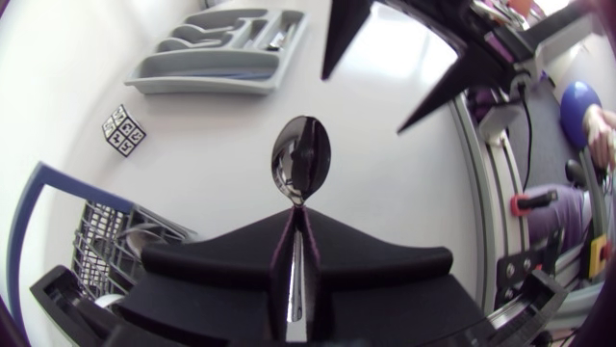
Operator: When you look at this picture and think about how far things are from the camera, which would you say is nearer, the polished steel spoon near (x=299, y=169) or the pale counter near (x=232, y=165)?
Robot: The polished steel spoon
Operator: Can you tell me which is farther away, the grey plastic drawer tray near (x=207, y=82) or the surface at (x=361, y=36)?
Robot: The surface at (x=361, y=36)
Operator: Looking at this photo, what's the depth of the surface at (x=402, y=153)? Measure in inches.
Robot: 10.5 inches
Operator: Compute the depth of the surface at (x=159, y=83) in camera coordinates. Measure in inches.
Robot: 12.9 inches
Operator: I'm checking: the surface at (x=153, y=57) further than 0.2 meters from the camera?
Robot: Yep
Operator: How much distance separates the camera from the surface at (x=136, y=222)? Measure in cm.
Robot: 12.7 centimeters
